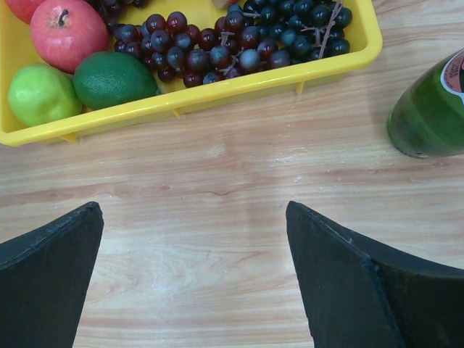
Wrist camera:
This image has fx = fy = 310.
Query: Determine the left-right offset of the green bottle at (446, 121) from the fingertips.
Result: 7.0 in to the right.
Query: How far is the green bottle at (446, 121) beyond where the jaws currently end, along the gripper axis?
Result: Approx. 3.1 in.
